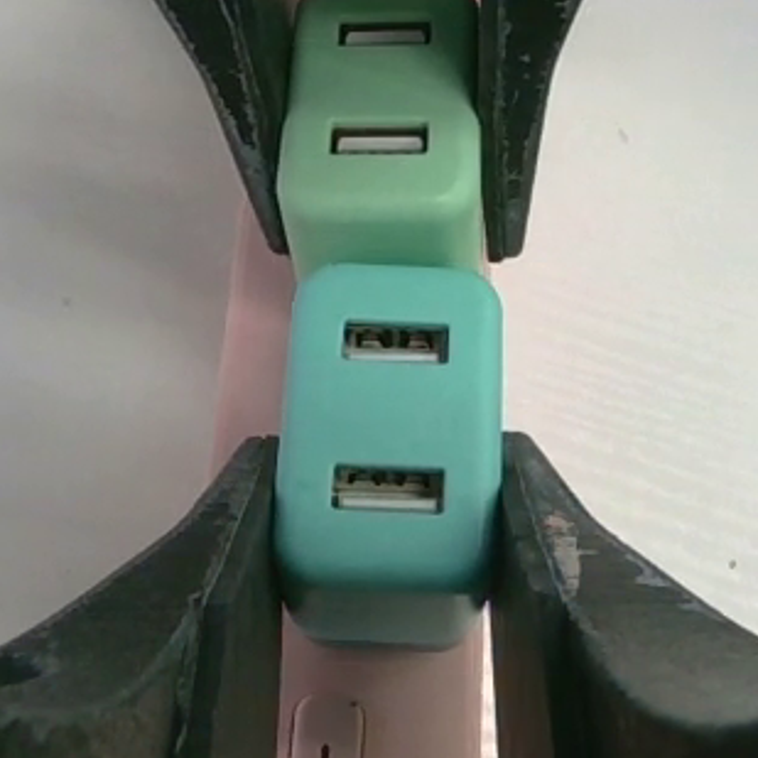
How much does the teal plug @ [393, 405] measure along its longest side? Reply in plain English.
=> In the real world, the longest dimension of the teal plug @ [393, 405] is about 5 cm.
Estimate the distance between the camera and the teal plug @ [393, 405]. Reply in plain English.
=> The teal plug @ [393, 405] appears at a camera distance of 12 cm.
